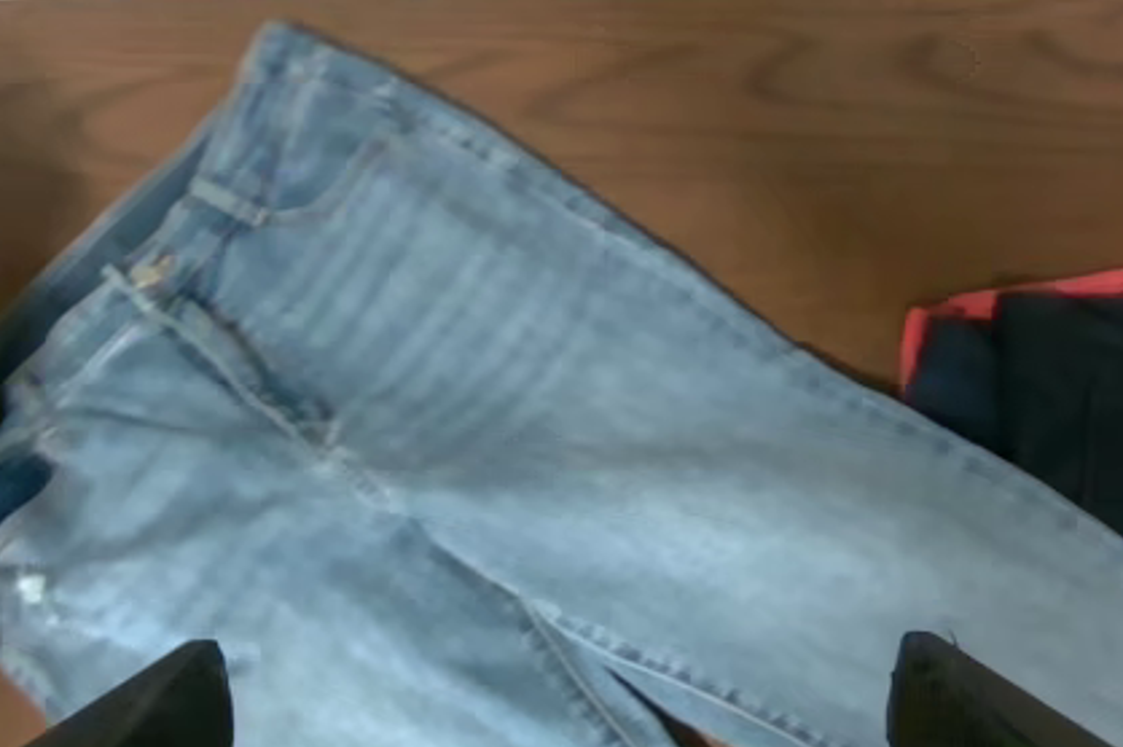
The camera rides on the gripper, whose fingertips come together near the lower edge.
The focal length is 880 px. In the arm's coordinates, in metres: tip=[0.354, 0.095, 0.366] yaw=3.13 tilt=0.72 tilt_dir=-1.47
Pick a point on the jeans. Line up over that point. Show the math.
Jeans: at (509, 503)
Spot straight below the gripper: (621, 662)
Error right in the picture ~ -0.057 m
Error up in the picture ~ 0.077 m
Picture right, in the arm's axes = (cos(yaw), sin(yaw)) = (cos(3.13), sin(3.13)) = (-1.000, 0.012)
Picture up, in the arm's axes = (-sin(yaw), cos(yaw)) = (-0.012, -1.000)
Move = error right * picture right + error up * picture up = -0.057 * (-1.000, 0.012) + 0.077 * (-0.012, -1.000) = (0.056, -0.078) m
Goal = tip + move = (0.354, 0.095) + (0.056, -0.078) = (0.410, 0.017) m
Length of the move = sqrt(0.056**2 + (-0.078)**2) = 0.096 m
Lined up before the move (within 0.02 m)? 0.096 >= 0.02, so no
